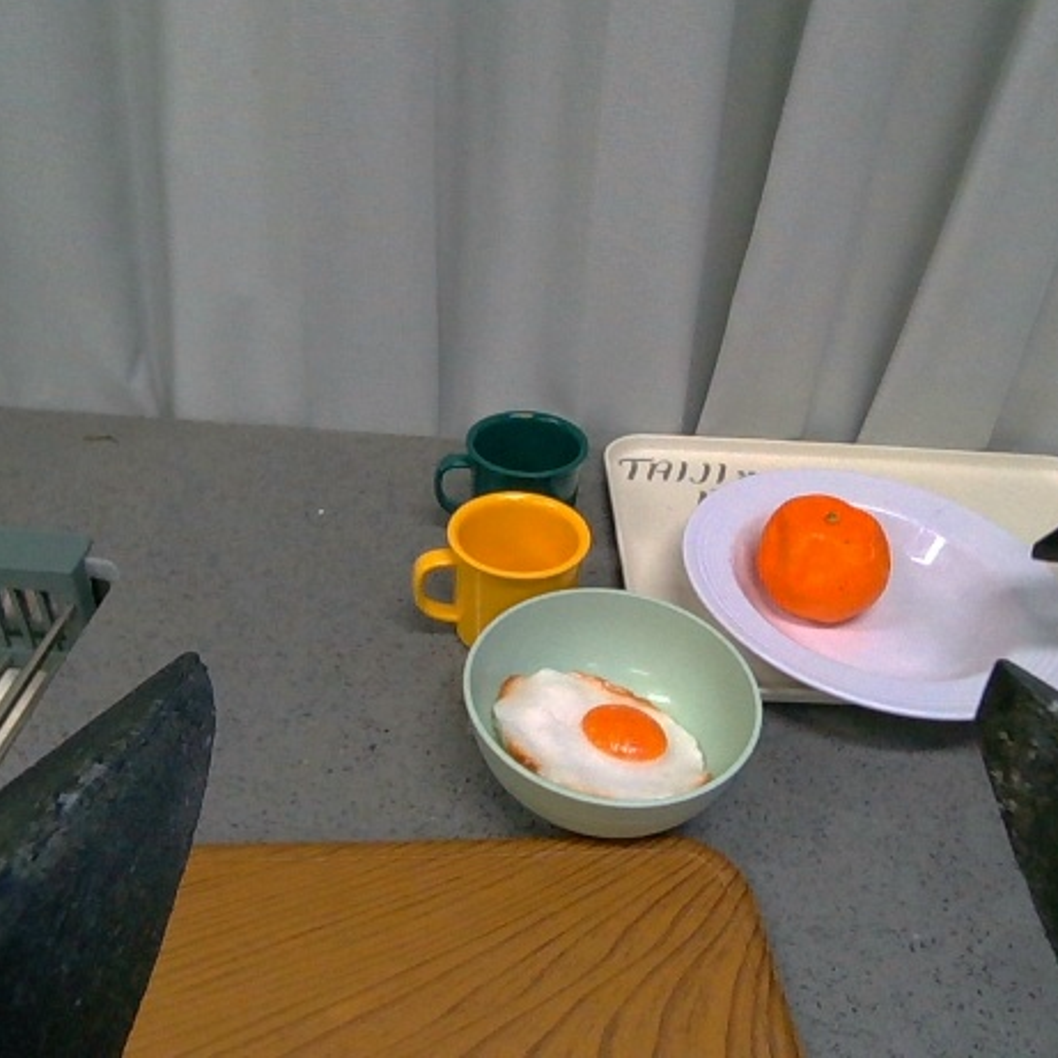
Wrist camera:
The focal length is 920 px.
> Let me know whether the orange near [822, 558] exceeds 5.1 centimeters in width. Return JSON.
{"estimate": true}
